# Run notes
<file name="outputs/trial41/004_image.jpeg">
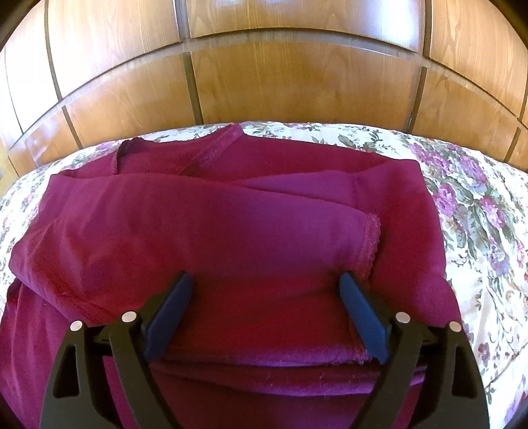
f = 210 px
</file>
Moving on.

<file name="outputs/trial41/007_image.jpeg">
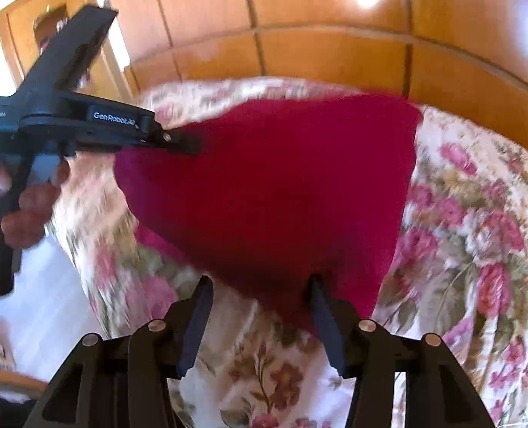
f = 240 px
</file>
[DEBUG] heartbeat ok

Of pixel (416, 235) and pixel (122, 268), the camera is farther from pixel (122, 268).
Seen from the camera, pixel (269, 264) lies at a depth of 136 millimeters.
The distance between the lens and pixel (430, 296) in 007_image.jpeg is 127 millimeters.
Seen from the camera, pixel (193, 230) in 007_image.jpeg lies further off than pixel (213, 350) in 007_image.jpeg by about 24 millimeters.
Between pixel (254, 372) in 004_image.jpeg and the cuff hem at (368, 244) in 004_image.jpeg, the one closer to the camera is pixel (254, 372) in 004_image.jpeg.
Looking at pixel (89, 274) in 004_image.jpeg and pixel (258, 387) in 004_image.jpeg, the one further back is pixel (89, 274) in 004_image.jpeg.
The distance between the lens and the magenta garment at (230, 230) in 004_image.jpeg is 110 millimeters.
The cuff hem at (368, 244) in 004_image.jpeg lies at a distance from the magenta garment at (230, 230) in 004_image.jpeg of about 77 millimeters.
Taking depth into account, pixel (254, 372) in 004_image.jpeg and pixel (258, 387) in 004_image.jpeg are 8 millimeters apart.
